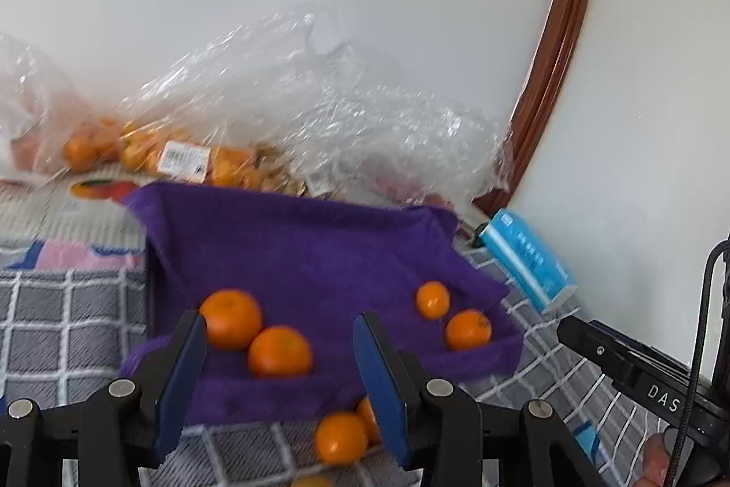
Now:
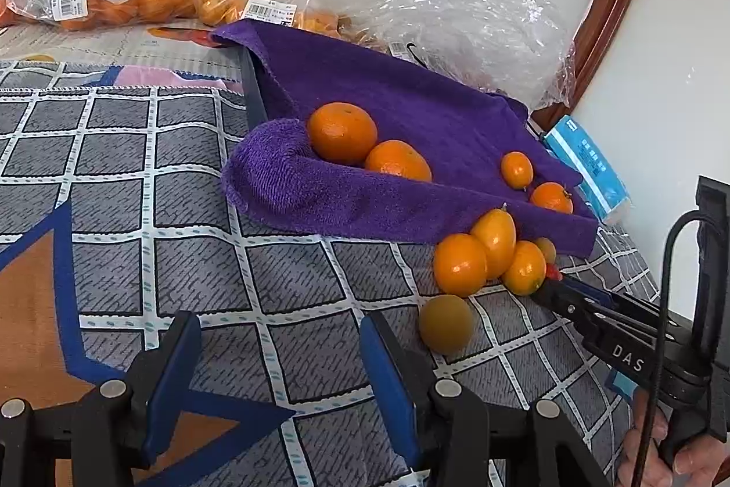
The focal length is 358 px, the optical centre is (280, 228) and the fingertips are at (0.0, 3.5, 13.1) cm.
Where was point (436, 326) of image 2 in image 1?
out of view
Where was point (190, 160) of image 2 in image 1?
[94, 362]
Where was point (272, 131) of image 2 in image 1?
[147, 353]
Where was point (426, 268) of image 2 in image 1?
[306, 442]
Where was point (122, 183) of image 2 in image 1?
[42, 384]
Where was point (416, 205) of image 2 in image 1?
[289, 397]
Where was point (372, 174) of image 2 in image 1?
[243, 383]
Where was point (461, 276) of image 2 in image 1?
[337, 453]
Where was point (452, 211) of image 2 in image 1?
[327, 395]
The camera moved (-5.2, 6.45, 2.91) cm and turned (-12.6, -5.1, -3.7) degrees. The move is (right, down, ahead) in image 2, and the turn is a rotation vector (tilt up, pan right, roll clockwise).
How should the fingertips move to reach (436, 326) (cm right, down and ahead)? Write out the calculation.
Same point in image 1: out of view, so can't triangulate
Estimated depth ≈ 13.9 cm
Right of the camera ≈ 6.7 cm
Down from the camera ≈ 4.2 cm
From the fingertips = (right, down, depth) − fingertips = (6.7, 4.2, 13.9) − (0.0, 3.5, 13.1) = (6.7, 0.7, 0.8) cm
Would closing now pinch that exact spot? no
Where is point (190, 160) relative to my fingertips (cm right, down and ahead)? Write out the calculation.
Same point in image 1: (94, 362)
Lens distortion: too large to triangulate
Estimated depth ≈ 17.2 cm
Right of the camera ≈ -4.5 cm
Down from the camera ≈ -3.4 cm
From the fingertips = (right, down, depth) − fingertips = (-4.5, -3.4, 17.2) − (0.0, 3.5, 13.1) = (-4.5, -6.9, 4.1) cm
Would closing now pinch that exact spot? no
